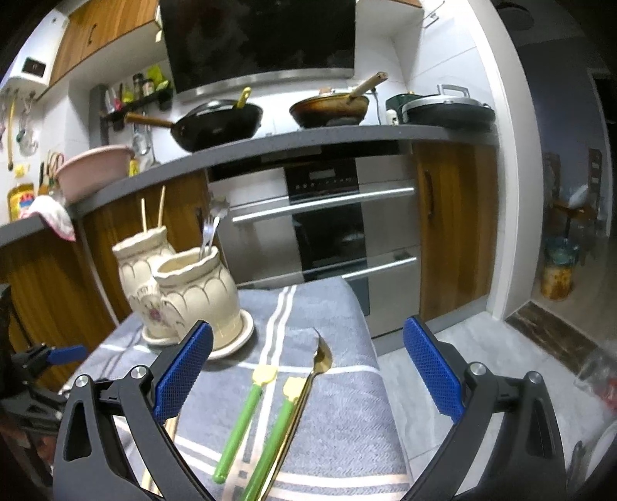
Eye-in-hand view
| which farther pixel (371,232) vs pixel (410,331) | pixel (371,232) |
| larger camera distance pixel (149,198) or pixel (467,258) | pixel (467,258) |
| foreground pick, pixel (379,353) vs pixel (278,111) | pixel (379,353) |
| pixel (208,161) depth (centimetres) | 51 |
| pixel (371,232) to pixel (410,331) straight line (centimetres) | 59 |
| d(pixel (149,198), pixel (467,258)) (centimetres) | 108 |
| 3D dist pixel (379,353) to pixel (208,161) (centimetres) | 86 |
